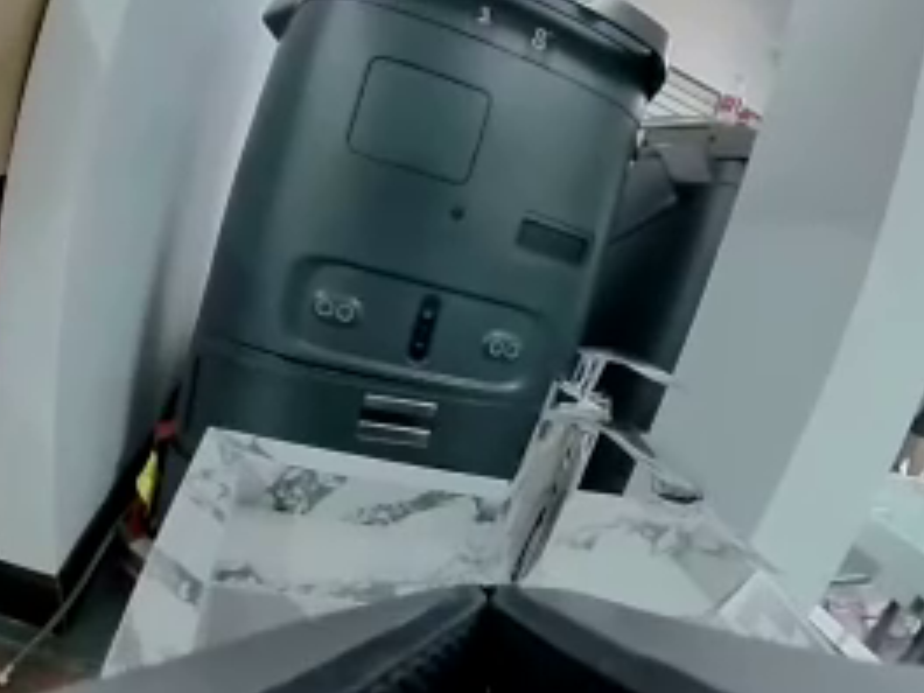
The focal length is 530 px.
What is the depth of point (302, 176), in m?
0.607
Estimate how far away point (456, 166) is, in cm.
64.2
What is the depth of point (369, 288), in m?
0.650
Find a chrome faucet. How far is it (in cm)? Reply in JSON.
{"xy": [579, 418], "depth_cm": 32.6}
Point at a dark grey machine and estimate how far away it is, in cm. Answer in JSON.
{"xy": [439, 145], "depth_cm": 62.9}
